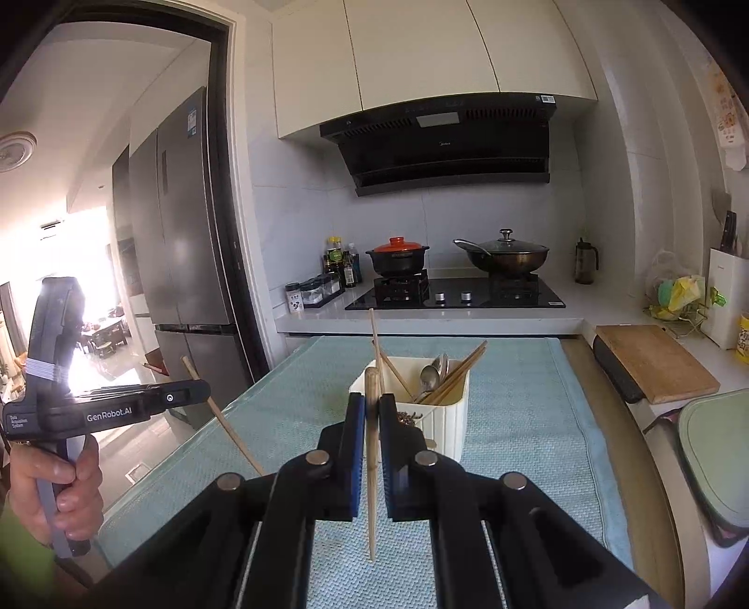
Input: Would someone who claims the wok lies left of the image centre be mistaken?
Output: yes
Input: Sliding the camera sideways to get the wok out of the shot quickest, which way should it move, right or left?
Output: left
